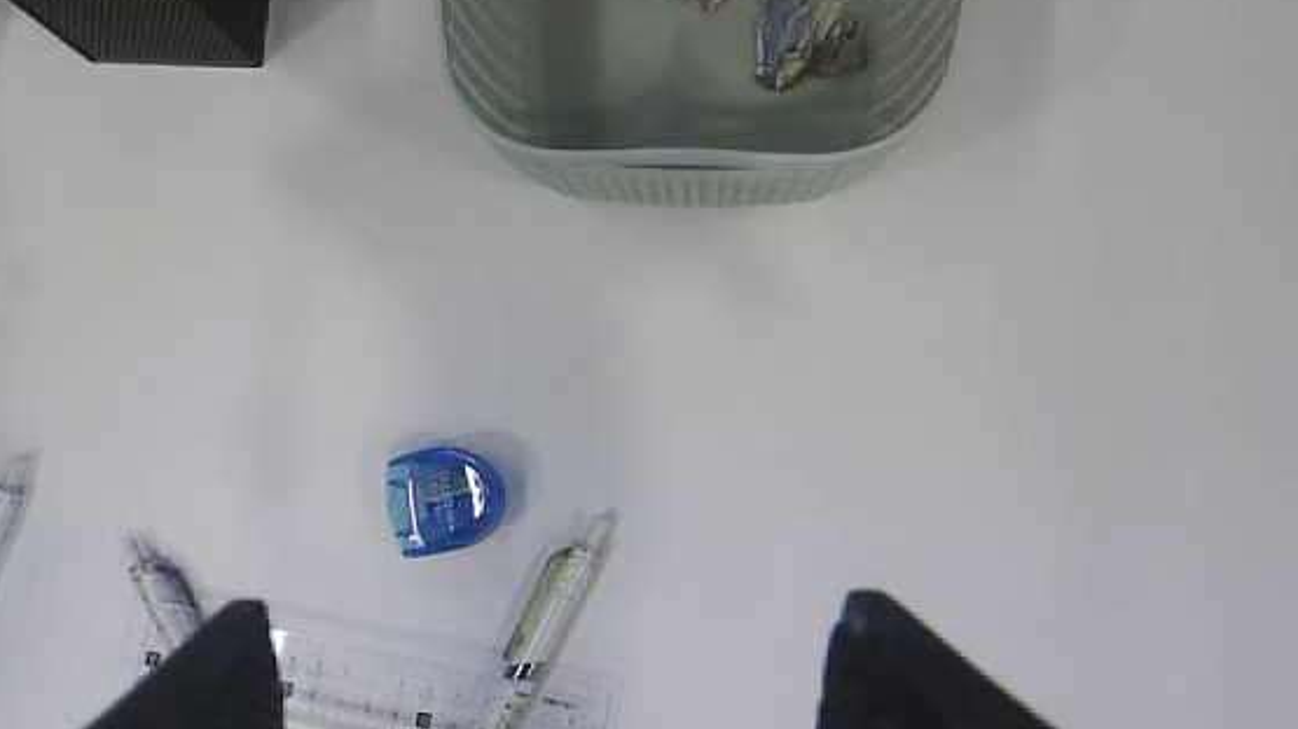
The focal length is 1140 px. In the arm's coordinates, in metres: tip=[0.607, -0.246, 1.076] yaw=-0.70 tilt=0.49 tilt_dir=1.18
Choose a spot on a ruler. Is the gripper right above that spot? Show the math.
Ruler: at (358, 678)
Going straight down, the gripper lands at: (656, 489)
Offset right in the image: about -0.106 m
Offset up in the image: about -0.067 m
Image right, in the arm's axes = (cos(yaw), sin(yaw)) = (cos(-0.70), sin(-0.70)) = (0.765, -0.644)
Image up, in the arm's axes = (-sin(yaw), cos(yaw)) = (0.644, 0.765)
Move = offset right * image right + offset up * image up = -0.106 * (0.765, -0.644) + (-0.067) * (0.644, 0.765) = (-0.124, 0.017) m
New position = tip + move = (0.607, -0.246) + (-0.124, 0.017) = (0.483, -0.229) m
Distance to move = sqrt((-0.124)^2 + 0.017^2) = 0.125 m
Lined up (within 0.02 m)? 0.125 >= 0.02, so no
